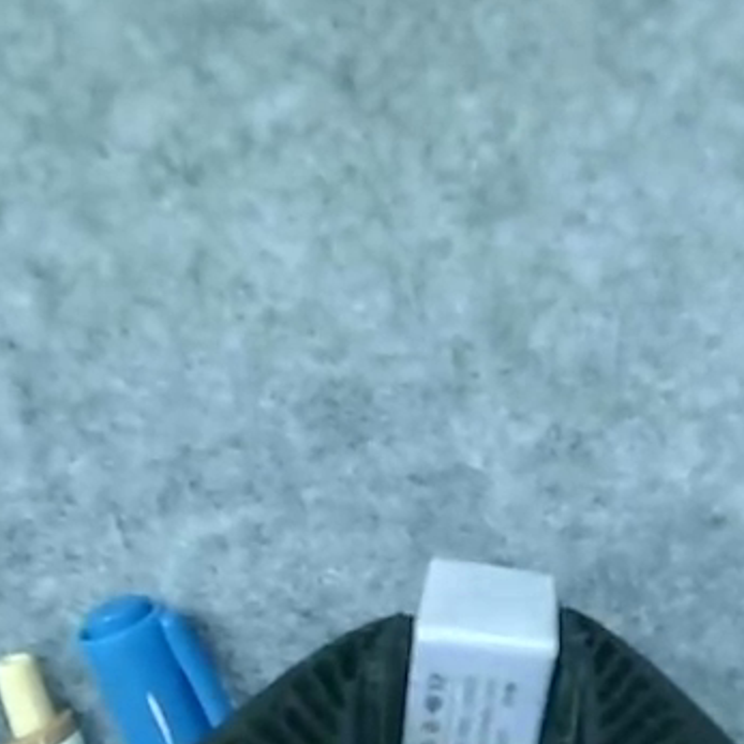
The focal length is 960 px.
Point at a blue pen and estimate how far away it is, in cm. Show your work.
Pixel: (159, 685)
Endpoints: (107, 702), (208, 657)
Size in the image = √((208 - 107)² + (702 - 657)²) = 111 px
True size ≈ 1.4 cm
Depth = focal length × true size / size in the image = 960 × 1.4 / 111 = 12.1 cm
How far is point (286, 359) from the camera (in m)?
0.126
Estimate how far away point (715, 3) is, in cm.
11.0
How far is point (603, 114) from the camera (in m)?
0.114
